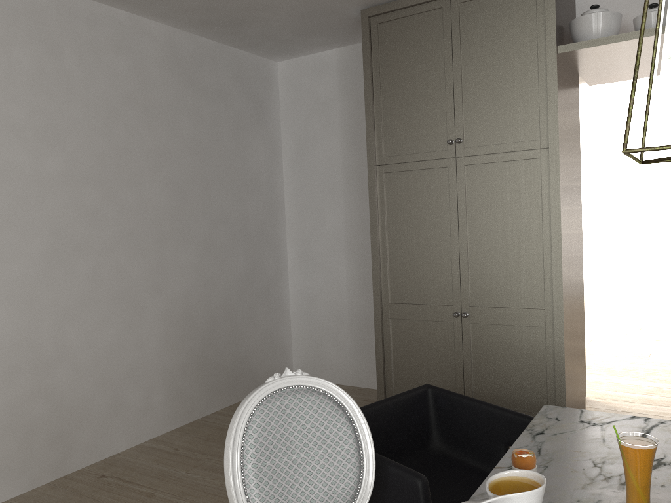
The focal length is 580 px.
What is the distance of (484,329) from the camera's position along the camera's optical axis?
3.07m

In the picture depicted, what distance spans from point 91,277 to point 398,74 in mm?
1966

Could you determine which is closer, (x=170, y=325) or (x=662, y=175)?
(x=170, y=325)

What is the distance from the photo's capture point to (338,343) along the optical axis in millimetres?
4178

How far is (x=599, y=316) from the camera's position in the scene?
6.42 metres

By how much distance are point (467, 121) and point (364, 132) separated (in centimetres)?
104

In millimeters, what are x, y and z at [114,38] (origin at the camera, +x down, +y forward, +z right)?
(-1136, 3104, -1181)

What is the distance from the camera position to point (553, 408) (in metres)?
1.76

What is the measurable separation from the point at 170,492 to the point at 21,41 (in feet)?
7.12

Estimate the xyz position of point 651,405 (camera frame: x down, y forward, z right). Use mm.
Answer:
(916, 3448, 1876)

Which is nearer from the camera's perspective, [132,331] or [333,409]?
[333,409]

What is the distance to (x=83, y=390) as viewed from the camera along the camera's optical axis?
2.93 metres

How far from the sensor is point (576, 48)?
2.74 metres

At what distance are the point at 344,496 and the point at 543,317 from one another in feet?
6.15

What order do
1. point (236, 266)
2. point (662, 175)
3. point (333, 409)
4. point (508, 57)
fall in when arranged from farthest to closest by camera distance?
1. point (662, 175)
2. point (236, 266)
3. point (508, 57)
4. point (333, 409)

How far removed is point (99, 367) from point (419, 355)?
5.63ft

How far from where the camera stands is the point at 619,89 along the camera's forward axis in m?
6.40

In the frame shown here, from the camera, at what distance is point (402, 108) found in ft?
10.6

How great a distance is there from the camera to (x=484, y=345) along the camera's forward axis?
308 centimetres

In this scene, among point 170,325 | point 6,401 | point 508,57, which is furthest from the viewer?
point 170,325

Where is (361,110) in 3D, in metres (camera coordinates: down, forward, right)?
(-0.96, 3.95, 0.18)

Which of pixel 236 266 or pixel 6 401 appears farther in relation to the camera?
pixel 236 266

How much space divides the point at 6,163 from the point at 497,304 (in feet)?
8.06
